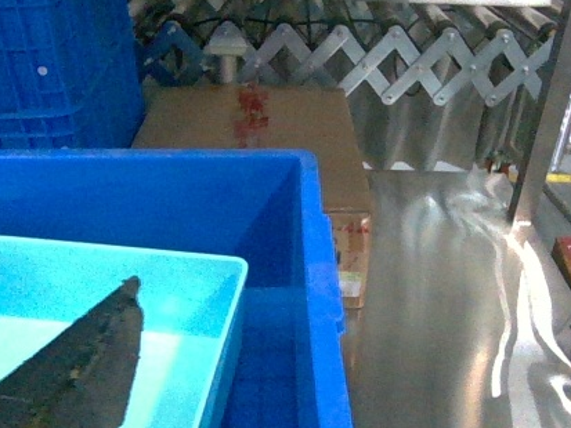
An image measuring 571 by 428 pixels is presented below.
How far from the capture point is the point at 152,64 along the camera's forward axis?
1.15 m

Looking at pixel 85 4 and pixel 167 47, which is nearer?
pixel 85 4

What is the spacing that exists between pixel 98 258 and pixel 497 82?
0.94 m

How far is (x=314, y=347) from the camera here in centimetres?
34.0

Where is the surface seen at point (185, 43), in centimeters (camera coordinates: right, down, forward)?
(-20.2, -34.8, 111.6)

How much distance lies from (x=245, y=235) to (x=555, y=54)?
64.1 centimetres

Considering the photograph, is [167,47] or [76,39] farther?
[167,47]

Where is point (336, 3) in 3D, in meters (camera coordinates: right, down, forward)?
(0.113, -0.469, 1.199)

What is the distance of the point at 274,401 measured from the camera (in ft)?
1.72

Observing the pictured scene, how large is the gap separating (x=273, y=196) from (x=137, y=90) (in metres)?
0.55

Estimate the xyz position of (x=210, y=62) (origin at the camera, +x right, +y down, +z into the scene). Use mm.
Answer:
(-151, -308, 1114)

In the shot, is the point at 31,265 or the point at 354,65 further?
the point at 354,65

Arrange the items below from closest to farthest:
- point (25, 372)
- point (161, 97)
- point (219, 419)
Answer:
point (25, 372)
point (219, 419)
point (161, 97)

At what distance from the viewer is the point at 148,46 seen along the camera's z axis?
1.14 meters

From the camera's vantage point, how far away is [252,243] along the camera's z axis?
599 millimetres

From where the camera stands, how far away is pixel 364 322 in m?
0.87

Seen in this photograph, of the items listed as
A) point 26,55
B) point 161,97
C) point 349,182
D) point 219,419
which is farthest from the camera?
point 161,97

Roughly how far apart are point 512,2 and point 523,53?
0.577 ft

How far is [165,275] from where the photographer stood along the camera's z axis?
1.757 ft

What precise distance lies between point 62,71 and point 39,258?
24.9 cm

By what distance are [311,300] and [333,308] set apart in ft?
0.05

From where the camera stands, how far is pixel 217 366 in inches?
16.53

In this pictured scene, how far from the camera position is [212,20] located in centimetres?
114.4
